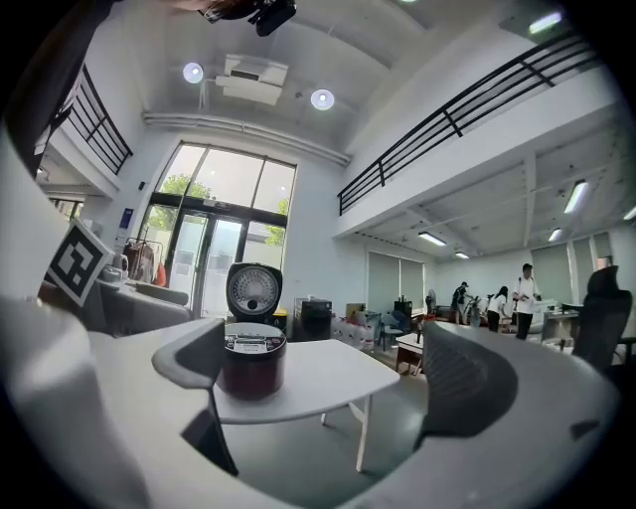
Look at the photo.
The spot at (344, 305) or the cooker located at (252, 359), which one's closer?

Pretty sure it's the cooker located at (252, 359).

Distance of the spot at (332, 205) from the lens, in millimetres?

Maybe 3919 mm.

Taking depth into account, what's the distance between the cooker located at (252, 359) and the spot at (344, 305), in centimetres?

The distance is about 349.0 cm.

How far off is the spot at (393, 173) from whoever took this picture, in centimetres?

The spot at (393, 173) sits about 228.5 cm away.

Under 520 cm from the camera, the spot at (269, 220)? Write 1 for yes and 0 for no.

1

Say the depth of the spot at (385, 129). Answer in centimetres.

I'd say 252.1 cm.

